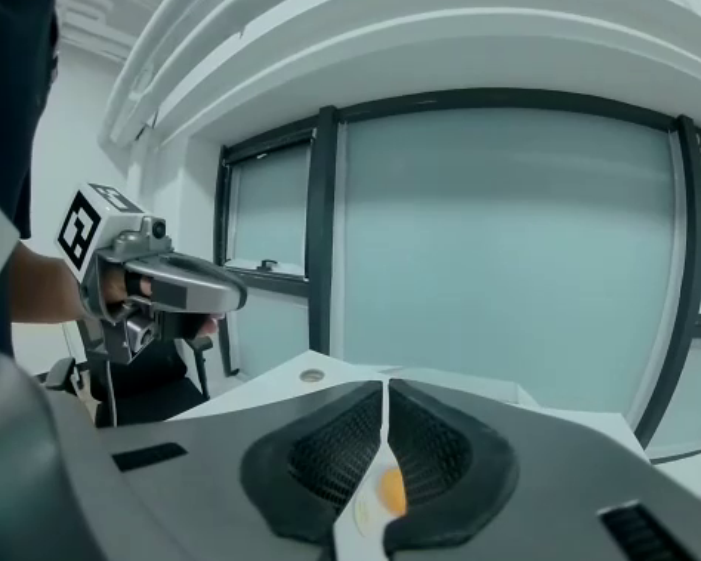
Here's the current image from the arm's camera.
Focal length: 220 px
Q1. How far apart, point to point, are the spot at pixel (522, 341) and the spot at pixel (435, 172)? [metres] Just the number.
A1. 0.814

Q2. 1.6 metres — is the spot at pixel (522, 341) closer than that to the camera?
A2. yes

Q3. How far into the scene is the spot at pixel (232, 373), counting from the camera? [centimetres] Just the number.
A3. 172.5

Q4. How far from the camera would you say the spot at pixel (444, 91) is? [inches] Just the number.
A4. 28.0

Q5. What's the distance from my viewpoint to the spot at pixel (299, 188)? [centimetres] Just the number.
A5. 119.8

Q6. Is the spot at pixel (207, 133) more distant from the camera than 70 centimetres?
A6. yes

